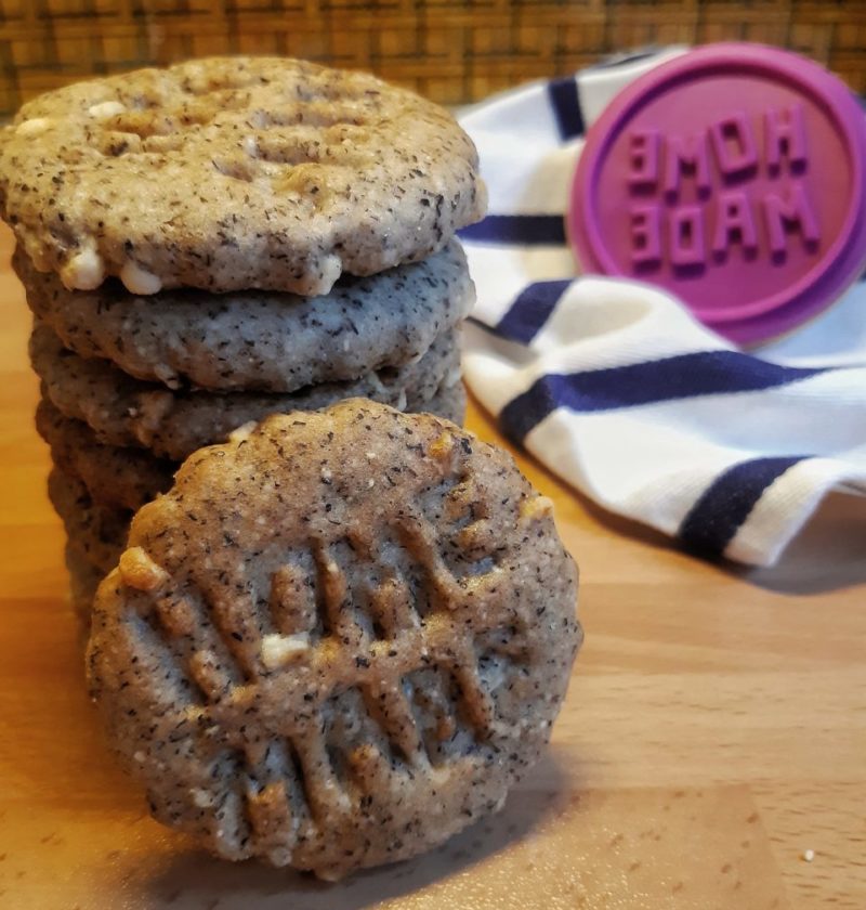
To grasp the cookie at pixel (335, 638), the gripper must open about 6.6 cm.
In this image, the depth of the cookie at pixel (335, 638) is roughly 22.2 cm.
